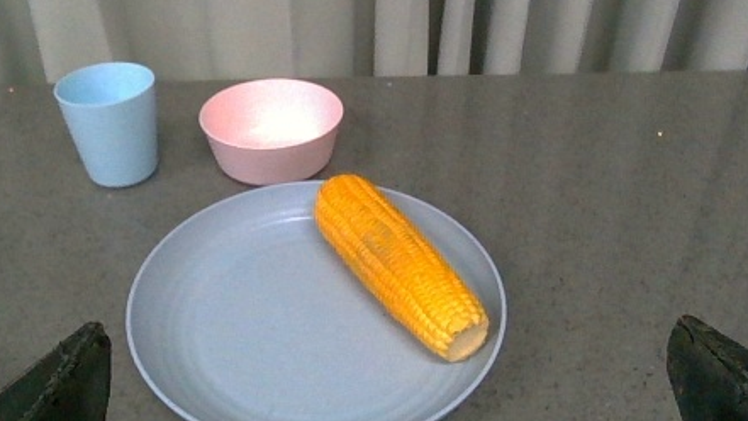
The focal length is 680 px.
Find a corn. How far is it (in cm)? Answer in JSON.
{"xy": [385, 250], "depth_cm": 41.6}
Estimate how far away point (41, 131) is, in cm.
65.5
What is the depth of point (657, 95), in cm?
71.2
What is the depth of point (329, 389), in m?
0.381
